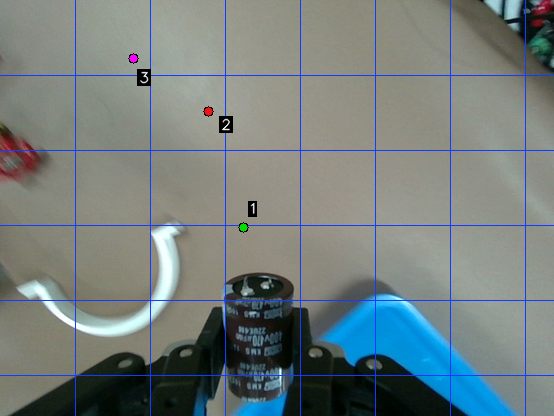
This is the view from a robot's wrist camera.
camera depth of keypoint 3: 0.373 m
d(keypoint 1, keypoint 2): 0.137 m
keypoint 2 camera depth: 0.377 m
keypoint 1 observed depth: 0.390 m
